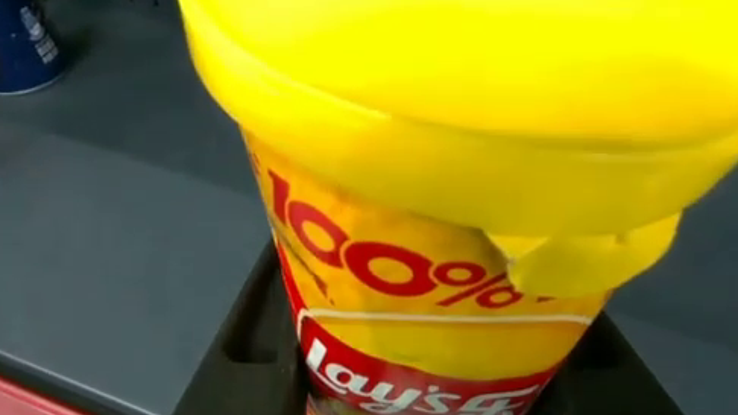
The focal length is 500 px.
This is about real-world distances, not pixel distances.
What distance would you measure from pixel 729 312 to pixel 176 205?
0.316 metres

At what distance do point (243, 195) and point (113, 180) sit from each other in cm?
8.0

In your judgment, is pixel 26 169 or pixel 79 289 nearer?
pixel 79 289

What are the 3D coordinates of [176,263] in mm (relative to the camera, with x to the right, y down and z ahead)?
(-102, 30, 267)

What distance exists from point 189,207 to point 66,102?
13.6cm

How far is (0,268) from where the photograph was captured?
25.5 cm

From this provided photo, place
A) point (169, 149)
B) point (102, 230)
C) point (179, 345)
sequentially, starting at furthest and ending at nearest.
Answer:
point (169, 149)
point (102, 230)
point (179, 345)

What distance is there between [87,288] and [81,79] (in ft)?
0.610

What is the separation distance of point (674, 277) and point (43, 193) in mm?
368

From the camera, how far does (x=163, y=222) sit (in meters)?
0.285

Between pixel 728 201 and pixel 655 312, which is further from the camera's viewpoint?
pixel 728 201

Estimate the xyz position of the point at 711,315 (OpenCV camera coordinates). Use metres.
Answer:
(0.186, 0.059, 0.272)

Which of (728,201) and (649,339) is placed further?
(728,201)

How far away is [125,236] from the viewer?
27.6cm

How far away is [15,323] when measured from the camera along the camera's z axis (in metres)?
0.235

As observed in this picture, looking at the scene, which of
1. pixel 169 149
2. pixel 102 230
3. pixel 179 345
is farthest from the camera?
pixel 169 149

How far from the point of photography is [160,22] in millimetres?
426

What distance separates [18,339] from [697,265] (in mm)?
363

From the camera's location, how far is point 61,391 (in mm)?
220

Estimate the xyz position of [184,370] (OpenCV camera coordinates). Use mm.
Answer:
(-85, 75, 227)

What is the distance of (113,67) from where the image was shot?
378 millimetres

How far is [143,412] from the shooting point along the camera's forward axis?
0.699ft

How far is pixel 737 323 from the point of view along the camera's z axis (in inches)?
10.66
